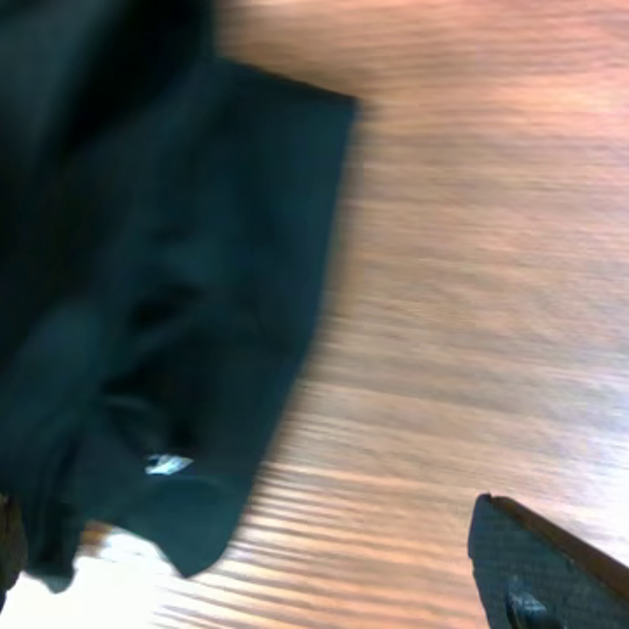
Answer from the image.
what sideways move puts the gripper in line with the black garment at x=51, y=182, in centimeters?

It comes to 6.6 cm left.

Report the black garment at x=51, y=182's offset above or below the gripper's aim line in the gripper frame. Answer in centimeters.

It's 3.2 cm up in the gripper's frame.

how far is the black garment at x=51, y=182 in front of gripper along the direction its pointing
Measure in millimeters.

118 mm forward.

